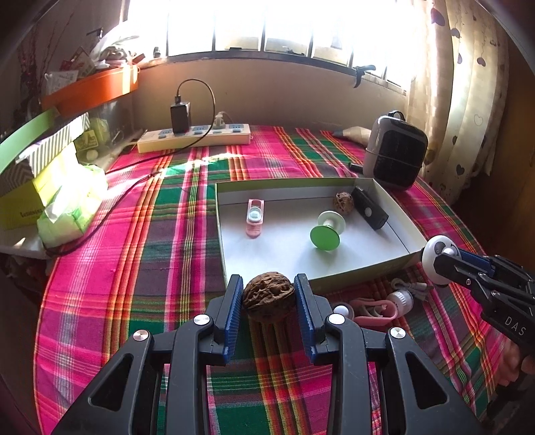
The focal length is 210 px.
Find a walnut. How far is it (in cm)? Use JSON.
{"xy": [268, 295], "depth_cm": 10.2}
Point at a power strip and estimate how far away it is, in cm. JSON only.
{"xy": [233, 133], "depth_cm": 39.1}
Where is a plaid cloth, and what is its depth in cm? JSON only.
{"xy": [151, 271], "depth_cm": 18.5}
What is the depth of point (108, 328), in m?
0.132
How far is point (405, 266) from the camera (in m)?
0.206
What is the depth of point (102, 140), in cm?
34.8
